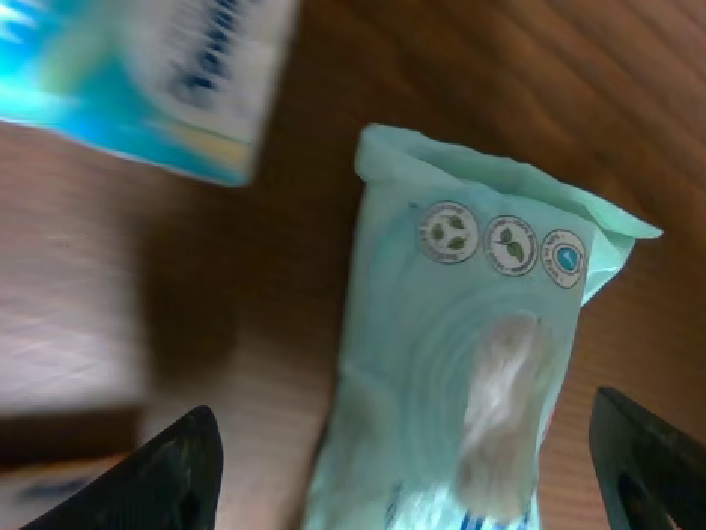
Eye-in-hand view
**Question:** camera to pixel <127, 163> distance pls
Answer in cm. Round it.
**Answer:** 11cm

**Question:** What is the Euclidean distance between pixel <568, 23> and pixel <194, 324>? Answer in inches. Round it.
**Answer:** 5in

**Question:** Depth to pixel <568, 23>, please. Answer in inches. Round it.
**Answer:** 6in

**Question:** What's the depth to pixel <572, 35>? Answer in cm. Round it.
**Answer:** 15cm

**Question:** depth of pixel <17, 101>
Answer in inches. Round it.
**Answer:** 3in

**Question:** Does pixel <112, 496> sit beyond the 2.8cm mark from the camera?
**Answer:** Yes

